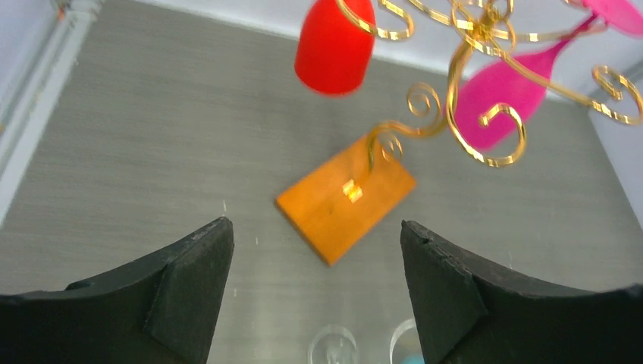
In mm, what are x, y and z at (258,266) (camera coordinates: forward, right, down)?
(433, -83, 109)

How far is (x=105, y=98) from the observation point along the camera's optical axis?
47.4cm

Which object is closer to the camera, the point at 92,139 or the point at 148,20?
the point at 92,139

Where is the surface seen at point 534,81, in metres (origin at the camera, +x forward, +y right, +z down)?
(0.306, 0.201, -0.097)

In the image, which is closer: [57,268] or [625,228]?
[57,268]

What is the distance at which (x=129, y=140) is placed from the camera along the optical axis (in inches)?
18.00

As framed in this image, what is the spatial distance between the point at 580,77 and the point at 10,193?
1108 millimetres

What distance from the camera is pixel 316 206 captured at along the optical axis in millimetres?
472

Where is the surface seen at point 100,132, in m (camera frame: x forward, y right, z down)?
(0.451, -0.307, -0.072)

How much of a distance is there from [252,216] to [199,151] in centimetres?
12.6

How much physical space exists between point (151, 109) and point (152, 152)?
7.4 cm

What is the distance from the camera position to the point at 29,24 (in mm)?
508

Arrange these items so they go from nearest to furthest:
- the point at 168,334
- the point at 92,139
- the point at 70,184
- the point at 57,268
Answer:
the point at 168,334 < the point at 57,268 < the point at 70,184 < the point at 92,139

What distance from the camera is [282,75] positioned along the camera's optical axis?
58.7cm

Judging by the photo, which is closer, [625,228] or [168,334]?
[168,334]

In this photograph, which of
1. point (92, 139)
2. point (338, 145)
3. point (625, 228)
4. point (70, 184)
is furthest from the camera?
point (625, 228)

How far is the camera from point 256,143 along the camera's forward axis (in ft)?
1.681

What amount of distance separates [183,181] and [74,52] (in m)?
0.274

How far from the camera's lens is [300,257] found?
45.5 cm

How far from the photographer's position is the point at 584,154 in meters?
0.742

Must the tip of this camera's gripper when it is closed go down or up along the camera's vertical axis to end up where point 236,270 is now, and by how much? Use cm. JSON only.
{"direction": "down", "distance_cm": 9.4}

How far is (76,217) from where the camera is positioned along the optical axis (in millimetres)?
398

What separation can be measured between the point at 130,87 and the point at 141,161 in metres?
0.130

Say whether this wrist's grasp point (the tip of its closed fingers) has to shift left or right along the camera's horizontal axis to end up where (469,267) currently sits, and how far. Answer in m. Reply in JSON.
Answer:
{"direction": "right", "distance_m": 0.041}

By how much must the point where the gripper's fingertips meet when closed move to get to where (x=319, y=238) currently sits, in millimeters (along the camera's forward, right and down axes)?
(304, 0, 57)

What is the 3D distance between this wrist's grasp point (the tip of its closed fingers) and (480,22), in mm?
204

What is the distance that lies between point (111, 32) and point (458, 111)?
1.788 ft
